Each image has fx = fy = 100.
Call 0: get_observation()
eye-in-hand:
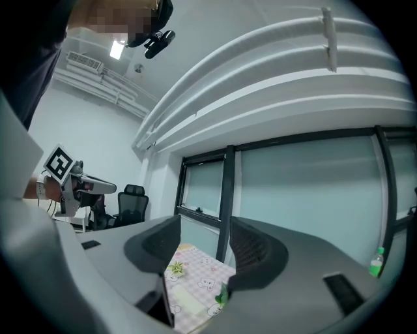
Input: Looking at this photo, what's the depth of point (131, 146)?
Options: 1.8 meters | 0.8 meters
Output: 1.8 meters
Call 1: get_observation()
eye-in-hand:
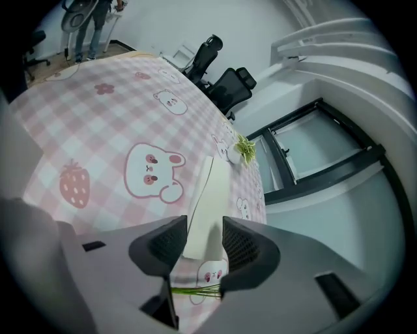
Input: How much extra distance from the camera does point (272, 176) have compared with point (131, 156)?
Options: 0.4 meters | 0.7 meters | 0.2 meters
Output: 0.7 meters
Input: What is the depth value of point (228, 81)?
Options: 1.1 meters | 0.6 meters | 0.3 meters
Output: 1.1 meters
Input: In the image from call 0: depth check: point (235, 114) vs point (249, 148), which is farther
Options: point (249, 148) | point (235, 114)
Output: point (249, 148)
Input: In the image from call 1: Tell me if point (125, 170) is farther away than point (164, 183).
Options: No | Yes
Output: No
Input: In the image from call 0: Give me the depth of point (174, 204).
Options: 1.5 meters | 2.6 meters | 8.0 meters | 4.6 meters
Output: 1.5 meters
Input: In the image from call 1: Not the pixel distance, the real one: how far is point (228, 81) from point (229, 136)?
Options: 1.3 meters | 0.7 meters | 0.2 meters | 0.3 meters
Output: 1.3 meters
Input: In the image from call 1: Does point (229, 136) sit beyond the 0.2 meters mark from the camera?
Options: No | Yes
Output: Yes
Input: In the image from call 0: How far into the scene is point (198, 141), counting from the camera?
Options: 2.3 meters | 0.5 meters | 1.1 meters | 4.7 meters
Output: 1.1 meters
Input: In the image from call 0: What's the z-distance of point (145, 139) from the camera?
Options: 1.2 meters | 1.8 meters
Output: 1.8 meters
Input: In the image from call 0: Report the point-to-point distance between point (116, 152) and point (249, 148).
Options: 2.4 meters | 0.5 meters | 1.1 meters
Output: 2.4 meters
